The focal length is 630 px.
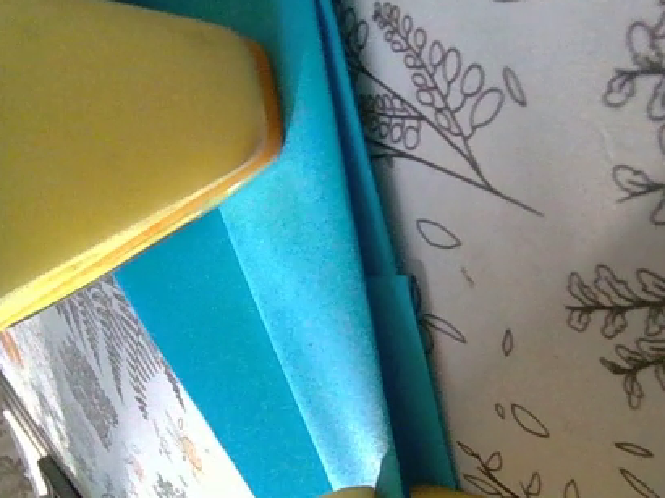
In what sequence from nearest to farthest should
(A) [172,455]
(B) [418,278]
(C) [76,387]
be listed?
(B) [418,278] → (A) [172,455] → (C) [76,387]

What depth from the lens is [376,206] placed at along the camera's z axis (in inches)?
3.01

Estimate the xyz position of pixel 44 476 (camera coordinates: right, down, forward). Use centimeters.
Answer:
(-21.2, 16.8, 47.7)

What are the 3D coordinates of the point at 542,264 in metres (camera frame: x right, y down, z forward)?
(0.021, 0.002, 0.061)

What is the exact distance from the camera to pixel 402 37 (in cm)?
6.7

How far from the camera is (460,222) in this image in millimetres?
69

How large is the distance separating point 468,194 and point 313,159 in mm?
22

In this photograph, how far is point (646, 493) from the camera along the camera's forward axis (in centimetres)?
5.9

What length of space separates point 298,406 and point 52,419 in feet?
1.136

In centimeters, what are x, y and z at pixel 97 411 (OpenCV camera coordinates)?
(-9.9, 6.9, 27.3)

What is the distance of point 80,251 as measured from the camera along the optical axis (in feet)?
0.221

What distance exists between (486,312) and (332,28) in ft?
0.120

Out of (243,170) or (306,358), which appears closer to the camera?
(243,170)

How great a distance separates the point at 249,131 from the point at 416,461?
0.050 m

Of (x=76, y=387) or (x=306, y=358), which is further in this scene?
(x=76, y=387)

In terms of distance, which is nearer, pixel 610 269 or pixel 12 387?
pixel 610 269

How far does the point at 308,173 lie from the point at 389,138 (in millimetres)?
13

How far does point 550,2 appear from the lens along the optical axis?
0.172ft

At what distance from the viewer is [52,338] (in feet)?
0.991

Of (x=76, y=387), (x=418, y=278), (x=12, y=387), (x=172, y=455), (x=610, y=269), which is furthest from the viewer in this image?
(x=12, y=387)

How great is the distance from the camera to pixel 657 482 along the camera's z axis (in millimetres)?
58

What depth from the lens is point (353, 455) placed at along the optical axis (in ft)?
0.316

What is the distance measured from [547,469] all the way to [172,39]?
0.208 feet
